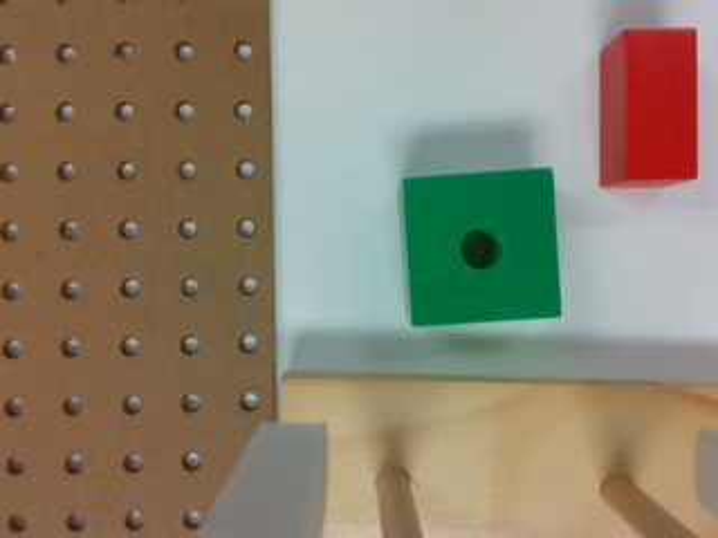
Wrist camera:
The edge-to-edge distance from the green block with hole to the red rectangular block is 28 mm.
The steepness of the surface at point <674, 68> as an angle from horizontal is 1°.
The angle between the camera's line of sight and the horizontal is 89°.
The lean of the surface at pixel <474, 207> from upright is 89°.
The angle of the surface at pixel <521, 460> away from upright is 88°.
